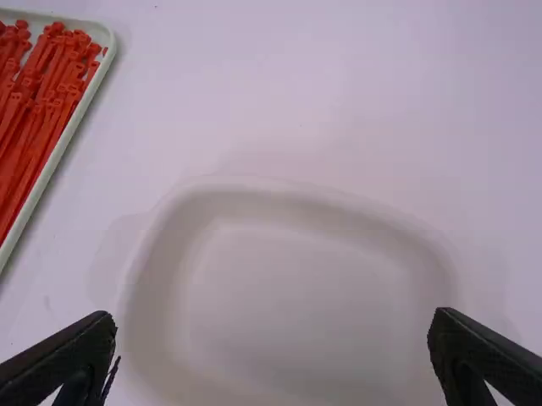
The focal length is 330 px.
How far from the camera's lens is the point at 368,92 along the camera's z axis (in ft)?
0.89

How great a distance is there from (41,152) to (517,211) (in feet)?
1.19

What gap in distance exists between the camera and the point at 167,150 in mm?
270

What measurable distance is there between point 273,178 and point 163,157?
9.1cm

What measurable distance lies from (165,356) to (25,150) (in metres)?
0.21

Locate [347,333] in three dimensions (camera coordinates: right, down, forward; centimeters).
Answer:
(4.7, 7.9, 20.7)

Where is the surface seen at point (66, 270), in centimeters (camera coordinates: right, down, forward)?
(-15.2, 4.7, 24.4)

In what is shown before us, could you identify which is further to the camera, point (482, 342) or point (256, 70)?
point (256, 70)

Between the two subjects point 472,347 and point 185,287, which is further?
point 185,287

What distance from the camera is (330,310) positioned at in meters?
0.21

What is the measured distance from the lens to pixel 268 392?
0.654 feet

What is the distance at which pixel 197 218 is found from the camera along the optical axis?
0.747ft

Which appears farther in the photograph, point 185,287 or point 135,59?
point 135,59

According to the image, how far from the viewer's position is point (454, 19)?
0.944 ft

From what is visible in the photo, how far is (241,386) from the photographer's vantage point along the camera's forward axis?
202 mm

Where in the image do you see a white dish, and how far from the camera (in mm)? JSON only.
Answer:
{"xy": [288, 278], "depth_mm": 223}

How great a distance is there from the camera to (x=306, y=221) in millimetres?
225

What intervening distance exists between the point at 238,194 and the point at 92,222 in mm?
125
